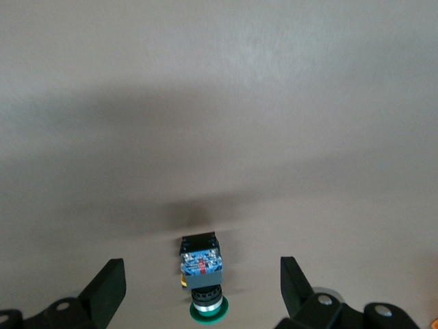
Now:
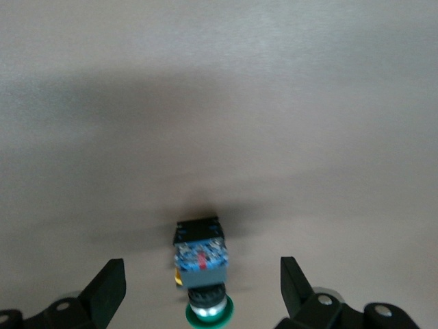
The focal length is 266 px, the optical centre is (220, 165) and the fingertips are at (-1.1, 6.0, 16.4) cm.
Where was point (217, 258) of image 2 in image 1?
[214, 264]
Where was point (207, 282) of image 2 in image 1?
[206, 284]
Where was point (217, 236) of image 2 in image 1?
[213, 247]
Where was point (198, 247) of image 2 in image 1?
[199, 256]
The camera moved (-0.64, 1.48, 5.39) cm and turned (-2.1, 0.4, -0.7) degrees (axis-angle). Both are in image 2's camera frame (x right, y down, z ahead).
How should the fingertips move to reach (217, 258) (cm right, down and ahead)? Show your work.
In image 1: (214, 264)
Lens distortion: small
Corrected for the turn = (214, 264) rotated by (2.1, -0.4, 0.7) degrees = (211, 253)
Shift in x = 211 - 217 = -6 px, too small to triangulate
Depth ≈ 17.6 cm
Right of the camera = (x - centre x) * depth / focal length = (217 - 220) * 17.6 / 266 = -0.2 cm
Down from the camera = (y - centre y) * depth / focal length = (258 - 165) * 17.6 / 266 = 6.2 cm
Offset = (right, down, depth) - fingertips = (-0.2, 6.2, 17.6) - (-1.1, 6.0, 16.4) = (0.9, 0.2, 1.2) cm
Between the fingers? maybe
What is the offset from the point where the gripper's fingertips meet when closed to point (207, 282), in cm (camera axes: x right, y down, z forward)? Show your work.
In image 1: (206, 284)
Lens distortion: small
Corrected for the turn = (206, 284) rotated by (2.1, -0.4, 0.7) degrees = (203, 272)
Shift in y = 272 - 282 = -10 px
Pixels from centre = 272 - 165 = 107 px
Depth = (focal length * move down - pixels from centre * move ahead) / shift = (266 * 1.48 - 107 * 5.39) / (-10) = (393.68 - 576.73) / (-10) = -183.05 / (-10) = 18.3 cm
Right of the camera = (x - centre x) * depth / focal length = (207 - 220) * 18.3 / 266 = -0.9 cm
Down from the camera = (y - centre y) * depth / focal length = (282 - 165) * 18.3 / 266 = 8.0 cm
Offset = (right, down, depth) - fingertips = (-0.9, 8.0, 18.3) - (-1.1, 6.0, 16.4) = (0.2, 2.0, 1.9) cm
Between the fingers? no
